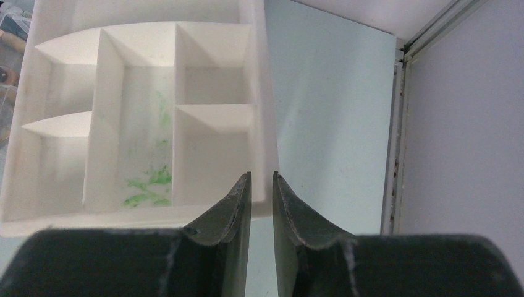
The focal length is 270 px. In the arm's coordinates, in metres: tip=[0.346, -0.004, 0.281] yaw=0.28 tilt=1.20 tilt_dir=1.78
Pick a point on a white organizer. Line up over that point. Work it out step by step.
White organizer: pixel (143, 129)
Going straight down, the gripper lands at: (232, 212)
Offset right in the image ≈ -0.086 m
Offset up in the image ≈ 0.051 m
Image right, in the arm's axes = (cos(yaw), sin(yaw)) = (cos(0.28), sin(0.28)) = (0.961, 0.276)
Image up, in the arm's axes = (-sin(yaw), cos(yaw)) = (-0.276, 0.961)
Move = offset right × image right + offset up × image up = -0.086 × (0.961, 0.276) + 0.051 × (-0.276, 0.961) = (-0.097, 0.025) m
Target = tip + move = (0.346, -0.004) + (-0.097, 0.025) = (0.249, 0.021) m
Length of the move = √((-0.097)² + 0.025²) = 0.100 m
Lined up before the move (within 0.02 m)? 0.100 ≥ 0.02, so no
